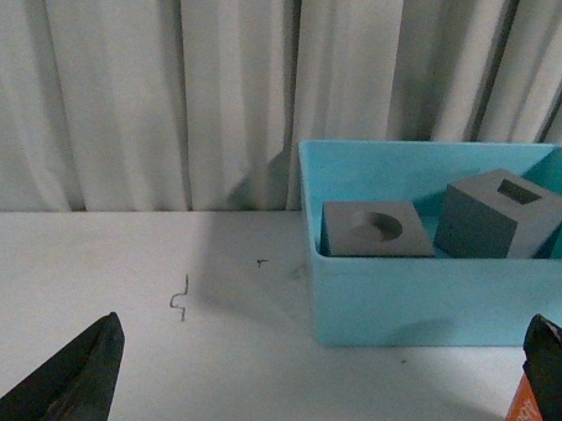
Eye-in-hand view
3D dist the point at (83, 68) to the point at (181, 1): 0.127 m
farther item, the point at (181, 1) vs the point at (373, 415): The point at (181, 1)
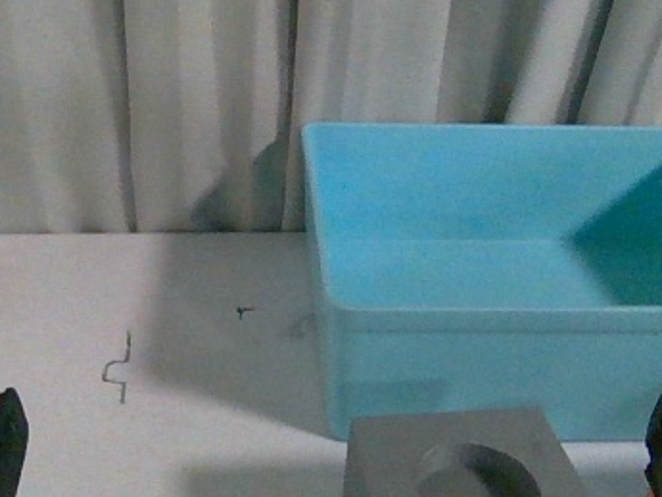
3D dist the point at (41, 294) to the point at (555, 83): 0.413 m
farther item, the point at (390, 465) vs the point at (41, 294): The point at (41, 294)
